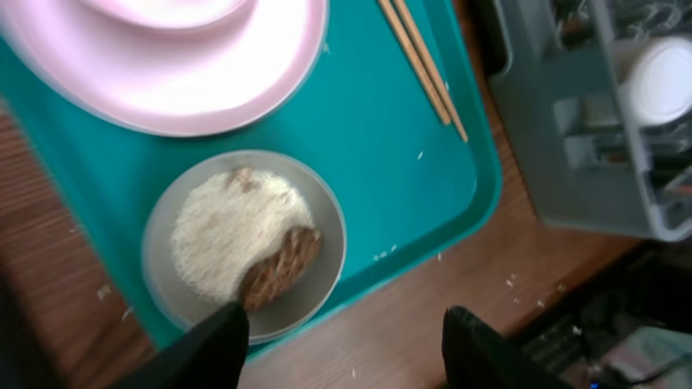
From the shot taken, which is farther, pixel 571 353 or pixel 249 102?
pixel 571 353

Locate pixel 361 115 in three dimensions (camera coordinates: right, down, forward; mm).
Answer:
(11, -64, 279)

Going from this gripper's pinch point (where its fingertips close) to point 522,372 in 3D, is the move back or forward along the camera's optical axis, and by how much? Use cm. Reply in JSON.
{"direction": "back", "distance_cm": 3.6}

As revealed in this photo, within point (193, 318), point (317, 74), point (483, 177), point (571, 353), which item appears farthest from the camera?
point (571, 353)

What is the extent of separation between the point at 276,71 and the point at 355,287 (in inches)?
6.85

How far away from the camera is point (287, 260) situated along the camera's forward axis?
0.789ft

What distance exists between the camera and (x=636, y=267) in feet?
1.204

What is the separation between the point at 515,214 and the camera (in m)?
0.344

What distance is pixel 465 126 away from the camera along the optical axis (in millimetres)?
311

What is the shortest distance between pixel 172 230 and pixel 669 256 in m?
0.484

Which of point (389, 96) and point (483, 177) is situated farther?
point (483, 177)

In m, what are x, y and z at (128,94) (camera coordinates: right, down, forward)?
(-0.137, -0.063, 0.218)

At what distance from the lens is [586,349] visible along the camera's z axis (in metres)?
0.371

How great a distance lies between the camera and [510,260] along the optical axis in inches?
13.69

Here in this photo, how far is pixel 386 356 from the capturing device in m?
0.312

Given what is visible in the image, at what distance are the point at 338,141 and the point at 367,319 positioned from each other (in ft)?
0.503

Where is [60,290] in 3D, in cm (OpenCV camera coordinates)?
(-18.8, 6.2, 22.7)

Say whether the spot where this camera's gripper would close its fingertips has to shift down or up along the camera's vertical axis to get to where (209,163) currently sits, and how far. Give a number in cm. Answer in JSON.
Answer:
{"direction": "up", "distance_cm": 5.4}

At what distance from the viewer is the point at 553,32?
25.2 centimetres

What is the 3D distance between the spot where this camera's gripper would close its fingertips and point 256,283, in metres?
0.158

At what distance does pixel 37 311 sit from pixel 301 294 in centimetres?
16.9

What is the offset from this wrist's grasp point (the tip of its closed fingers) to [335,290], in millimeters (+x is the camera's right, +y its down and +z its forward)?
(-8, 42, 187)

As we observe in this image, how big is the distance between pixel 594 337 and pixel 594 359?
25mm

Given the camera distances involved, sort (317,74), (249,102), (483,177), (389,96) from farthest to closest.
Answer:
(483,177), (389,96), (317,74), (249,102)

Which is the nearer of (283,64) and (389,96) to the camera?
(283,64)

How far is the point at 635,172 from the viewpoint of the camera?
24.9 cm

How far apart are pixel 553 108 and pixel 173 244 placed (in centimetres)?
30.0
